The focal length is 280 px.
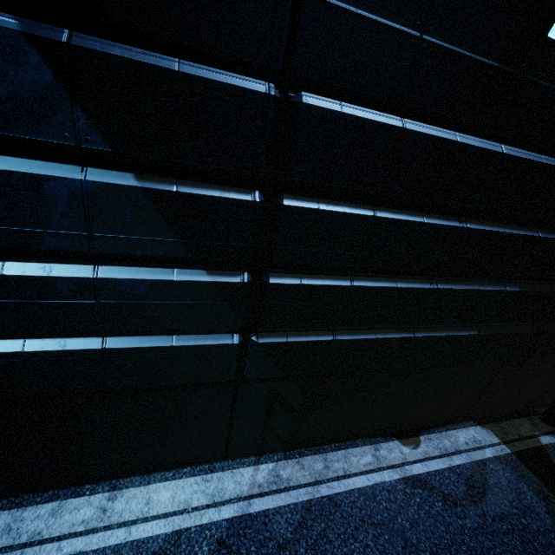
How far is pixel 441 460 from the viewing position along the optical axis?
6.00 metres

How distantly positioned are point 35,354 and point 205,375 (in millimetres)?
1895

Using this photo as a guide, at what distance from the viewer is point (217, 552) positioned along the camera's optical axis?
4.06m

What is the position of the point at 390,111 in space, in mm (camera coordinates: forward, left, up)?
(3223, -1314, 1929)

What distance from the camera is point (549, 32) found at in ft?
9.88

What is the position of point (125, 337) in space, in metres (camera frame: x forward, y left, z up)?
(3.29, 1.81, -0.72)

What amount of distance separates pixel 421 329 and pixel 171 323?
3938 mm

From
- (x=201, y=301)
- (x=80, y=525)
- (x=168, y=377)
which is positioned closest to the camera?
(x=201, y=301)

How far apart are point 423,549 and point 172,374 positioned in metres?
5.01

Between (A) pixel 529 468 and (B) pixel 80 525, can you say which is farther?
(A) pixel 529 468

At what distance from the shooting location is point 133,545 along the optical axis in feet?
13.1

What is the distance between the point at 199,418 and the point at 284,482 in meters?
2.11

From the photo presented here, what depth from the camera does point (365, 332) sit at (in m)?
4.32

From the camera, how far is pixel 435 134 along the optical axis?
3051 millimetres

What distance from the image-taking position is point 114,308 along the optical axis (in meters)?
3.01

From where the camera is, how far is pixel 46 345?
3.04m

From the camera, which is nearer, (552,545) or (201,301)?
(201,301)

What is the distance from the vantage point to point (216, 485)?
484 cm

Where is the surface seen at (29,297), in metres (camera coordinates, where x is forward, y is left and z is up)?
(2.72, 2.44, -0.19)

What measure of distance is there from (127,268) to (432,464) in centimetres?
699

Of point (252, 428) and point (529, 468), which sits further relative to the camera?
point (529, 468)

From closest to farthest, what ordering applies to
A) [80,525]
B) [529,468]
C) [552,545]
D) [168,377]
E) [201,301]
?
1. [201,301]
2. [168,377]
3. [80,525]
4. [552,545]
5. [529,468]

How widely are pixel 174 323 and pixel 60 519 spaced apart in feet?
12.2
